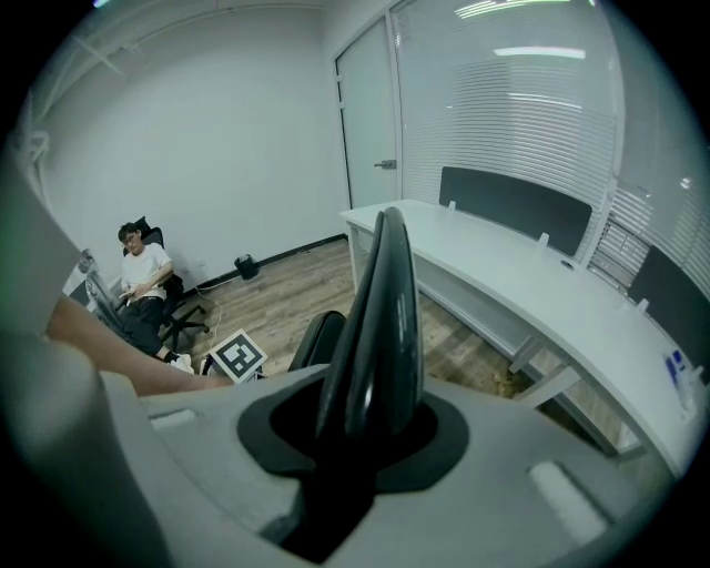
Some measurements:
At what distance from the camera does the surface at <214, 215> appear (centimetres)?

145.2 centimetres.

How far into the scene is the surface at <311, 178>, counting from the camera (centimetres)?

177.7 centimetres.

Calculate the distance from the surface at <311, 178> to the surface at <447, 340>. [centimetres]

217.5 centimetres.

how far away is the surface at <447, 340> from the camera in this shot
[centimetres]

105.8 centimetres.

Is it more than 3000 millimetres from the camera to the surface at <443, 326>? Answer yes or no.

No.

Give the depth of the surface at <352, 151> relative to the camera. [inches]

61.0 inches.

